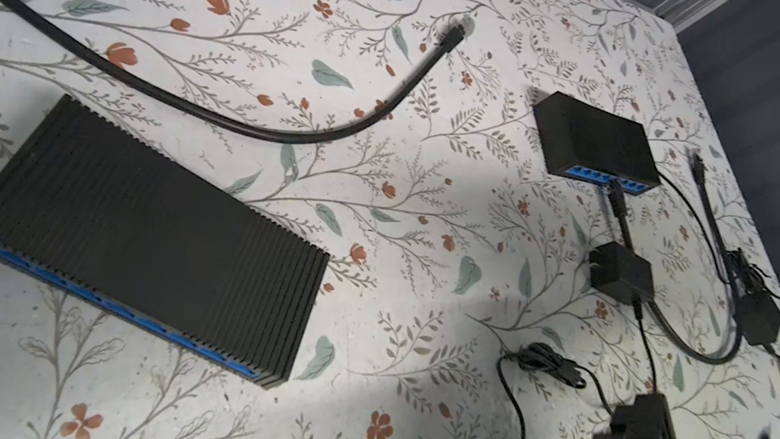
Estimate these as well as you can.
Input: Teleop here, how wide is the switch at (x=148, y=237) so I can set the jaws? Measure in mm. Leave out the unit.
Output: 68
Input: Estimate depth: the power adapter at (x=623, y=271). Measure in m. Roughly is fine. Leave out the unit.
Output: 0.40
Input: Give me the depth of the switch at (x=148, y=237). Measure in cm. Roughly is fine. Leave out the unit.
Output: 21
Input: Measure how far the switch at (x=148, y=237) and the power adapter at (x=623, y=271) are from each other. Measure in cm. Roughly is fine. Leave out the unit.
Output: 36
